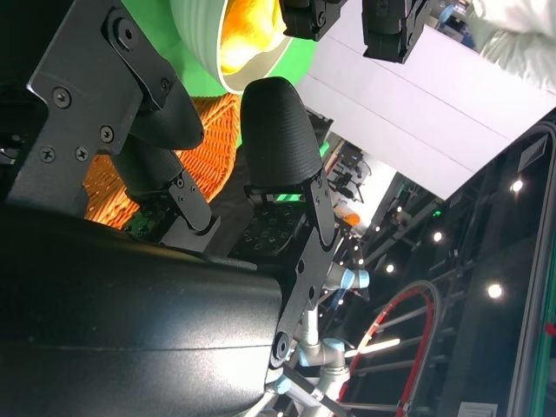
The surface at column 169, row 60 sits 0.404 metres from the camera.
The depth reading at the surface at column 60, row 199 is 0.062 metres.
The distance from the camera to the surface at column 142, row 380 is 0.058 metres.
